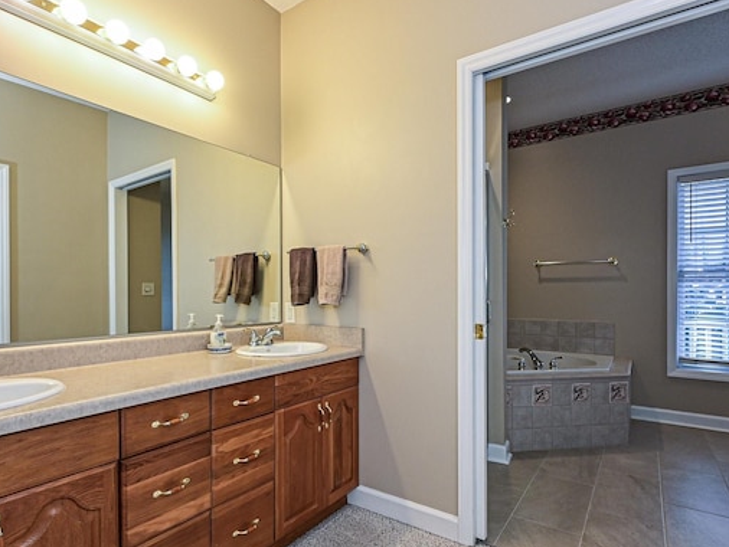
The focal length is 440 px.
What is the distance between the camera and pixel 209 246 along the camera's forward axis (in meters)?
2.18

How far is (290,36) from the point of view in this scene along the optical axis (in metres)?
2.57

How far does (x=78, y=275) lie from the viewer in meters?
1.64

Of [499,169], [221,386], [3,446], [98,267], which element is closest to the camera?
[3,446]

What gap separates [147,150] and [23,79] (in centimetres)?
48

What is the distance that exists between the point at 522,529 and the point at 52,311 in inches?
87.0

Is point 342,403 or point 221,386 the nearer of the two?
point 221,386

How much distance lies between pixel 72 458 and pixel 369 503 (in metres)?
1.50

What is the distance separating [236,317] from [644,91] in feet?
11.6

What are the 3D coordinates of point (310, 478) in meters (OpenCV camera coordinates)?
(-0.24, 0.91, 1.86)

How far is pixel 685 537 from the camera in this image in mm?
1941

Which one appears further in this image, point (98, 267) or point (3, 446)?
point (98, 267)

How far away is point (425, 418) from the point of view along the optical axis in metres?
2.01

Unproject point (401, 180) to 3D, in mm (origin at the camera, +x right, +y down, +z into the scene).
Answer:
(169, -435, 2115)

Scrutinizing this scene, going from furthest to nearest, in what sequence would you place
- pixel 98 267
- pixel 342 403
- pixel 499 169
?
pixel 499 169
pixel 342 403
pixel 98 267

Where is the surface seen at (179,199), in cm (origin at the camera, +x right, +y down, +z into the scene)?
(-88, -35, 205)

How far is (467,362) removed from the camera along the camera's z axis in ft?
6.20

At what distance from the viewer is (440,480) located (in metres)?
1.96

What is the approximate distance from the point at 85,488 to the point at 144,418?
22cm

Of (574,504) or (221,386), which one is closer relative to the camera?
(221,386)

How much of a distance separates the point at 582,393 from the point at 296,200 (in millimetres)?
2347

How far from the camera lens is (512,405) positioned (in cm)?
297

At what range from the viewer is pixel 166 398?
1272 millimetres
